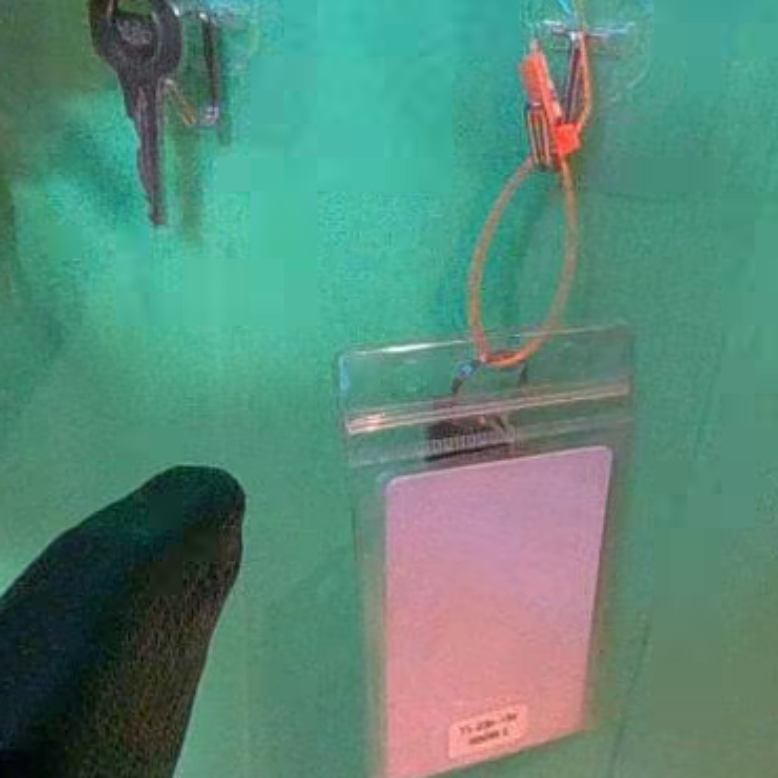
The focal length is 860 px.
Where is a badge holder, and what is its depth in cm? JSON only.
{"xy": [486, 469], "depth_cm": 16.4}
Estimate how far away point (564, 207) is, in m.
0.166
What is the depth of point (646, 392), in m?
0.171
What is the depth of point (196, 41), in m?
0.194
